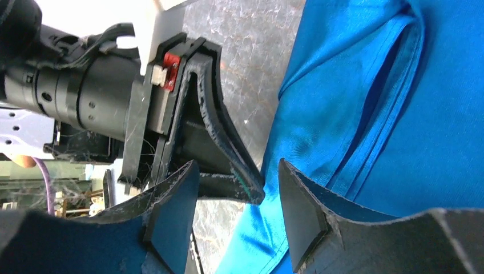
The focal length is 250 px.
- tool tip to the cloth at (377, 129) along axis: 9 mm
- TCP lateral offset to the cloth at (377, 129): Right: 78 mm
